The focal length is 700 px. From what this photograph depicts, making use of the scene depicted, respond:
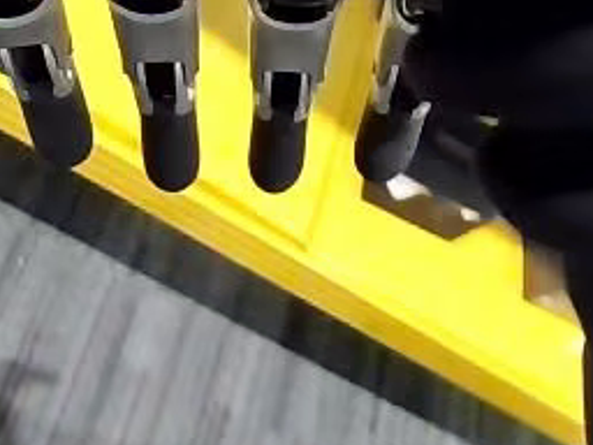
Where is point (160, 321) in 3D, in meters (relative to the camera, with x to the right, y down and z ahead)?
(-0.133, 0.097, 0.680)

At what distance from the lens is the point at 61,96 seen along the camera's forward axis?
0.151 metres

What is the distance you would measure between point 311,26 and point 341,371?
25.88 inches

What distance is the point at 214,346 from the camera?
69.6 centimetres

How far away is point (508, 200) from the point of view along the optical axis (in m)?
0.071

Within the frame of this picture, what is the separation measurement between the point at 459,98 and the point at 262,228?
0.443 m

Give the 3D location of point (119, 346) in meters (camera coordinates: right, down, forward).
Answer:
(-0.166, 0.116, 0.648)

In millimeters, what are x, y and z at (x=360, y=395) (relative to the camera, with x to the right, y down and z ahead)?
(70, 193, 763)

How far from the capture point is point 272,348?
0.729 m

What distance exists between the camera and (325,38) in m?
0.147

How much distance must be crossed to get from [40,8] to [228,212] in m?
0.370

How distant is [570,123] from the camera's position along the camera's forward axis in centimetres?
6.1

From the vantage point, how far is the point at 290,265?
0.521 m

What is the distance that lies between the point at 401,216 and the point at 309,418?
262mm

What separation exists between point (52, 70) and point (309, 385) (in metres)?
0.629

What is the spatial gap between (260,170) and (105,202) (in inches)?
20.73

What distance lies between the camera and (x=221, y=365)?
69.3 centimetres

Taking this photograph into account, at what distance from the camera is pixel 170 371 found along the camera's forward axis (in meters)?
0.664
